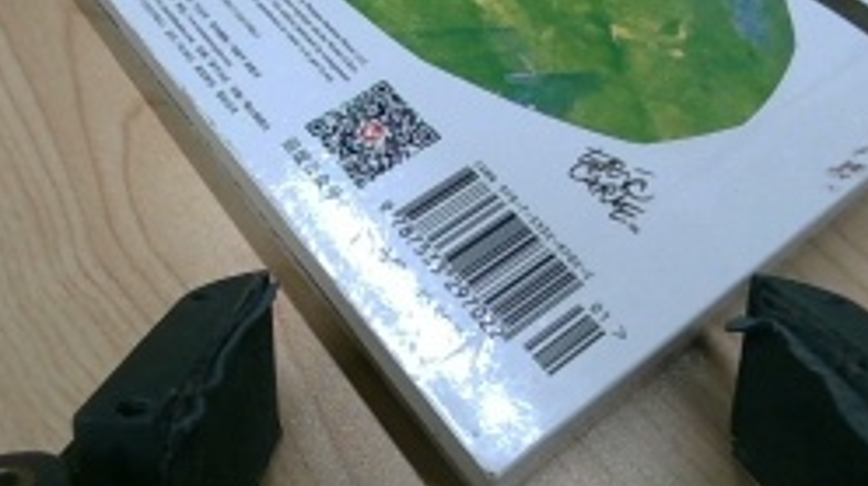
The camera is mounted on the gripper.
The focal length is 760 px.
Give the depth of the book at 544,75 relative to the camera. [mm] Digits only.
103
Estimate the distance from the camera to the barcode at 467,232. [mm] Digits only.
92
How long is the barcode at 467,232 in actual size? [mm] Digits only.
21
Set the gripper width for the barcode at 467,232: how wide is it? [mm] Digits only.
11
